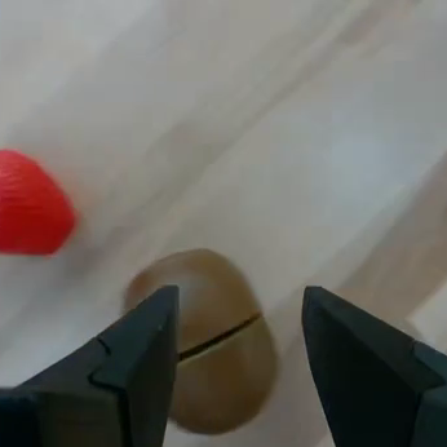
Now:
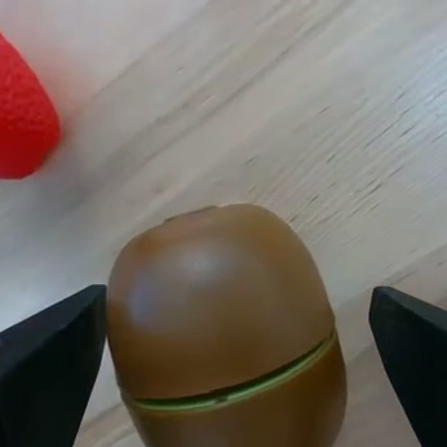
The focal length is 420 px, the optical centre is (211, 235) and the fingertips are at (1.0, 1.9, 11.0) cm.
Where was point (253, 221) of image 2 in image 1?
[205, 256]
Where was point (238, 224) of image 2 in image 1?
[196, 258]
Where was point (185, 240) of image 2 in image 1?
[167, 271]
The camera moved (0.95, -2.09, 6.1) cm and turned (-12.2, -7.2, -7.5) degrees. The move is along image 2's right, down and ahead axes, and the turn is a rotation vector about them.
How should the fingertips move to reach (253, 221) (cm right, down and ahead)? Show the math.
Same point in image 1: (205, 256)
Lens distortion: small
Corrected for the turn = (205, 256) rotated by (12.2, 7.2, 7.5) degrees = (261, 168)
Shift in y = 168 - 221 = -53 px
Pixels from centre = 168 - 235 = -67 px
Depth = (focal length * move down - pixels from centre * move ahead) / shift = (420 * (-2.09) - (-67) * 6.1) / (-53) = (-877.8 - (-408.7)) / (-53) = -469.1 / (-53) = 8.9 cm
Right of the camera = (x - centre x) * depth / focal length = (253 - 211) * 8.9 / 420 = 0.9 cm
Down from the camera = (y - centre y) * depth / focal length = (221 - 235) * 8.9 / 420 = -0.3 cm
From the fingertips = (right, down, depth) - fingertips = (0.9, -0.3, 8.9) - (1.0, 1.9, 11.0) = (-0.1, -2.2, -2.1) cm
Between the fingers? no
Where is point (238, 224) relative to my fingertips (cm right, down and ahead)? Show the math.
Same point in image 1: (196, 258)
Lens distortion: small
Corrected for the turn = (196, 258) rotated by (12.2, 7.2, 7.5) degrees = (252, 169)
Shift in y = 169 - 224 = -55 px
Pixels from centre = 169 - 235 = -66 px
Depth = (focal length * move down - pixels from centre * move ahead) / shift = (420 * (-2.09) - (-66) * 6.1) / (-55) = (-877.8 - (-402.6)) / (-55) = -475.2 / (-55) = 8.6 cm
Right of the camera = (x - centre x) * depth / focal length = (238 - 211) * 8.6 / 420 = 0.6 cm
Down from the camera = (y - centre y) * depth / focal length = (224 - 235) * 8.6 / 420 = -0.2 cm
From the fingertips = (right, down, depth) - fingertips = (0.6, -0.2, 8.6) - (1.0, 1.9, 11.0) = (-0.4, -2.1, -2.4) cm
Between the fingers? no
